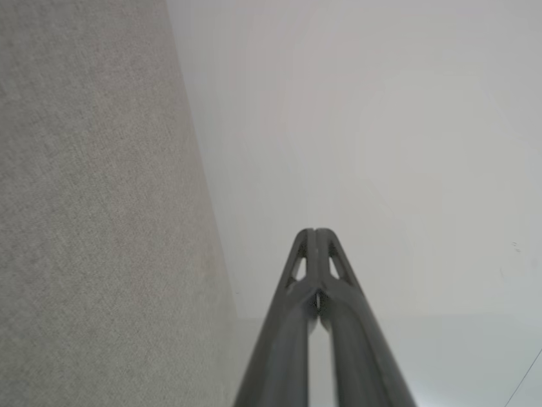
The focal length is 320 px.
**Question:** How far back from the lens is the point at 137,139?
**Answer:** 27 centimeters.

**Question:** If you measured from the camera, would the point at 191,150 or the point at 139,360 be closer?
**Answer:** The point at 139,360.

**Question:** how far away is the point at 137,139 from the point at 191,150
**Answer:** 12 centimeters.

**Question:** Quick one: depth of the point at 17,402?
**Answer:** 17 centimeters.

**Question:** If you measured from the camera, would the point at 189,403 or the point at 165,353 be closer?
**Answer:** The point at 165,353.

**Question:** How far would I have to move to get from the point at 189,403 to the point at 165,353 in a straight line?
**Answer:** 10 centimeters.

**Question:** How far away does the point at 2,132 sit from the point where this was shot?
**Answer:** 16 centimeters.

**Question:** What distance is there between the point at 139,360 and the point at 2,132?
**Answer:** 19 centimeters.

